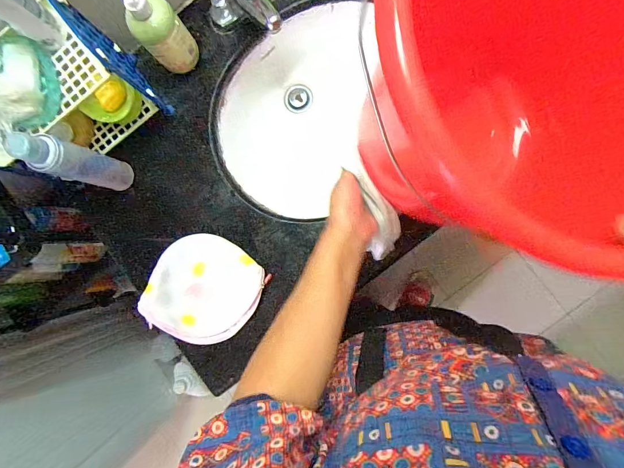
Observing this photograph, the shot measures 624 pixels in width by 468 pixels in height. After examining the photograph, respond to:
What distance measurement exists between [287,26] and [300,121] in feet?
0.604

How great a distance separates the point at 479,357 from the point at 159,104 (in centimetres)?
59.8

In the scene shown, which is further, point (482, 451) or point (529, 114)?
point (529, 114)

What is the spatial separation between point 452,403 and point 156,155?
0.596 meters

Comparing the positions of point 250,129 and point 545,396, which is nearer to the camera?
point 545,396

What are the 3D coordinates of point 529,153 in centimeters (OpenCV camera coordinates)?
(29.7, -11.1, 47.5)

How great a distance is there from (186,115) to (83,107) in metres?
0.155

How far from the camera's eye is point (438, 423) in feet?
0.718

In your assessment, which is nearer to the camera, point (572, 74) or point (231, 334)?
point (572, 74)

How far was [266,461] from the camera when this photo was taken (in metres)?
0.236

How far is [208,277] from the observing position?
603mm

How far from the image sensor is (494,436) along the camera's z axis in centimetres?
20.8

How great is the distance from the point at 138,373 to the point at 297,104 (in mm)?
1019

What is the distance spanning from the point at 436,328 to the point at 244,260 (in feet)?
1.050

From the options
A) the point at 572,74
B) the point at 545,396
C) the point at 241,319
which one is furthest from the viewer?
the point at 241,319

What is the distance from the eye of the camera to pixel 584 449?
19.4 cm

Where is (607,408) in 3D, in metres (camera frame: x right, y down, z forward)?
(0.189, 0.112, 0.220)

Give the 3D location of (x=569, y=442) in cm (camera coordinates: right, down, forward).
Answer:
(14.9, 12.0, 19.8)

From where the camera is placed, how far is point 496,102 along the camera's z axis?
47.5 cm

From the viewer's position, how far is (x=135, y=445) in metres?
1.021

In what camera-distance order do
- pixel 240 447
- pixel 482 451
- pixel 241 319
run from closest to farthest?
pixel 482 451 < pixel 240 447 < pixel 241 319

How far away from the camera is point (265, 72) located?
0.716 m

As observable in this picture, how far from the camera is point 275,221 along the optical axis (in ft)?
1.989
